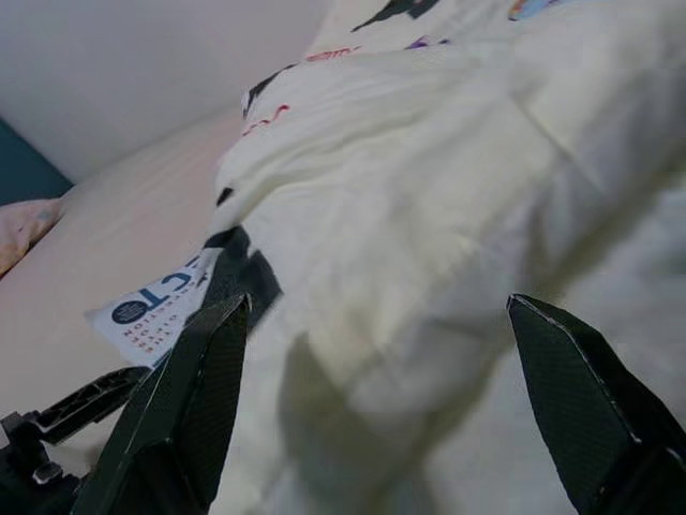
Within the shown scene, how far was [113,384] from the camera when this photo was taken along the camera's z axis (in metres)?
0.332

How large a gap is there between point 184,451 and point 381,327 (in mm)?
62

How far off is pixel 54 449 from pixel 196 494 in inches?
12.63

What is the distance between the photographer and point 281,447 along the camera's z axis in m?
0.111

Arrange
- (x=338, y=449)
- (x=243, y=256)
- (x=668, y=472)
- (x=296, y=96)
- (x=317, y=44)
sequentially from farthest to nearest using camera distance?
(x=317, y=44) → (x=296, y=96) → (x=243, y=256) → (x=338, y=449) → (x=668, y=472)

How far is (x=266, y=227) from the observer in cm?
23.9

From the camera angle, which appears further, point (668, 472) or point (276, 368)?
point (276, 368)

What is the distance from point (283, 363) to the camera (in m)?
0.118

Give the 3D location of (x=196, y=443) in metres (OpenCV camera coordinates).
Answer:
(-0.024, 0.032, 0.073)

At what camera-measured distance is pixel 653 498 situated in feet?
0.235

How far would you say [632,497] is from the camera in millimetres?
73

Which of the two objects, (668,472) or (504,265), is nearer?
(668,472)

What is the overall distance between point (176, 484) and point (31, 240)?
4.185 ft

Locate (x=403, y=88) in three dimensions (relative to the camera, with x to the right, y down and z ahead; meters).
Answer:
(0.036, -0.098, 0.258)

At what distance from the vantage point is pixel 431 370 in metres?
0.120

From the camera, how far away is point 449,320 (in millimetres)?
121

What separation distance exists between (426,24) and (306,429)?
22.54 inches

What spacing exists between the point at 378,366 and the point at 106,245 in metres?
0.792

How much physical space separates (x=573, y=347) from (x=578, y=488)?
2.7 cm

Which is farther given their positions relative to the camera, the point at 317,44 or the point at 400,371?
the point at 317,44

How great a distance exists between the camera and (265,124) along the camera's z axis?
351 mm

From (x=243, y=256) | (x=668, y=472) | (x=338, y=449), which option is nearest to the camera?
(x=668, y=472)

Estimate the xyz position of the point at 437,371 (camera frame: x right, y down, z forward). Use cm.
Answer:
(2.7, 3.3, 12.1)
